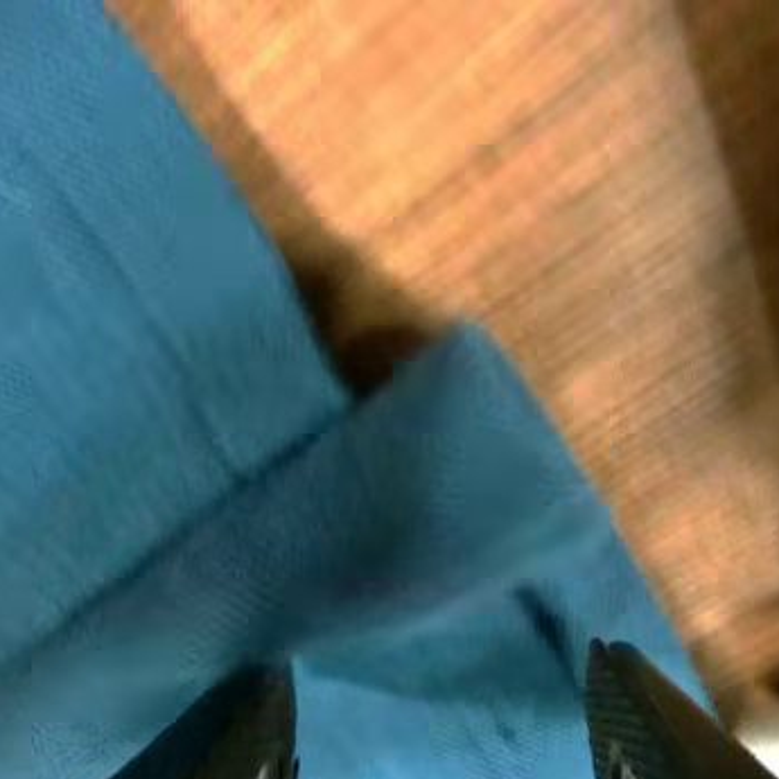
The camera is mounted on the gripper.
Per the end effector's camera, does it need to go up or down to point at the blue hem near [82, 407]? That's a move up.
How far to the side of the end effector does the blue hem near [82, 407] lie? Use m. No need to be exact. Approximately 0.05 metres to the left.
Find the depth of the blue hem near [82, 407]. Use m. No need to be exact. The camera is 0.10 metres from the blue hem near [82, 407].
